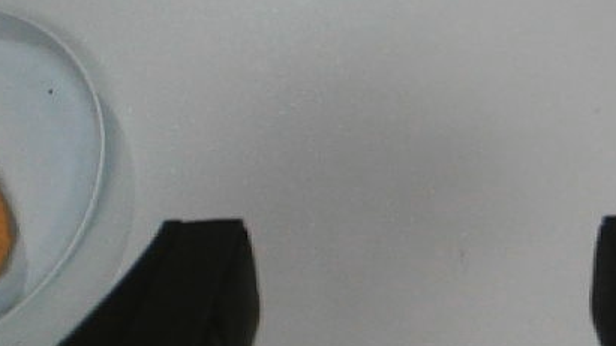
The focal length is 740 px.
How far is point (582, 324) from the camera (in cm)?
35.7
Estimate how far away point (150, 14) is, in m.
0.423
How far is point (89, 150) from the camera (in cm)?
39.6
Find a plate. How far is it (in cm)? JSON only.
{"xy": [26, 95], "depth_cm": 40.8}
